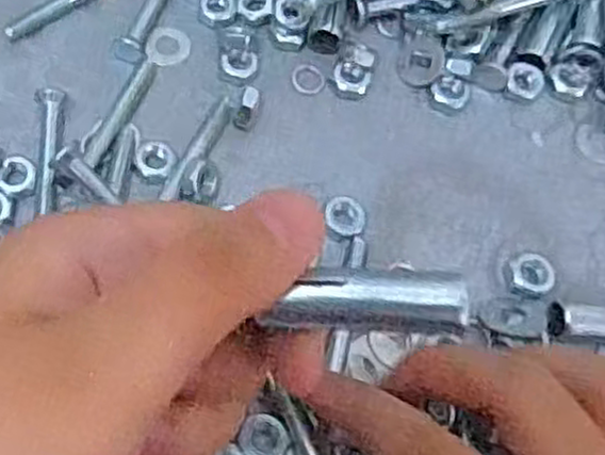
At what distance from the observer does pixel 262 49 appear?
0.28 meters

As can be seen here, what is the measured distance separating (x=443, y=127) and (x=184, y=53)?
0.300 feet

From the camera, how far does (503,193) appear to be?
0.28 metres

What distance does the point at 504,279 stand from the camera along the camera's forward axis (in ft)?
0.86

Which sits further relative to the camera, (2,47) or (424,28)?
(424,28)

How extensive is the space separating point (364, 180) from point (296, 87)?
40 millimetres

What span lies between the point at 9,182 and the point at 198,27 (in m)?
0.09

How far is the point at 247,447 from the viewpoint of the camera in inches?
8.80

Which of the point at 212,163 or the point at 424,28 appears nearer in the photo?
the point at 212,163

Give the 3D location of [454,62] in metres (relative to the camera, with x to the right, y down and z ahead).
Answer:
(0.051, -0.058, 0.284)

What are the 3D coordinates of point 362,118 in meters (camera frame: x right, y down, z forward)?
(0.020, -0.038, 0.275)

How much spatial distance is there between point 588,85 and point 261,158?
0.12 metres

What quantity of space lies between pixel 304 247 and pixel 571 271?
13.9 cm

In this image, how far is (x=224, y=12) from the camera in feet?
0.91

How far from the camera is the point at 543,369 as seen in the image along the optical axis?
8.05 inches

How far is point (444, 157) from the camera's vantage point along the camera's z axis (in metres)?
0.28

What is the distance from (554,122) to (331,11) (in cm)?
8.4

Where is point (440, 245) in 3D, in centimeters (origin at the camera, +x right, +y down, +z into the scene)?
(4.1, 0.4, 26.2)

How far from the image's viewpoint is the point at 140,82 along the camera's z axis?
25.7cm

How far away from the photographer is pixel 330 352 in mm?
236
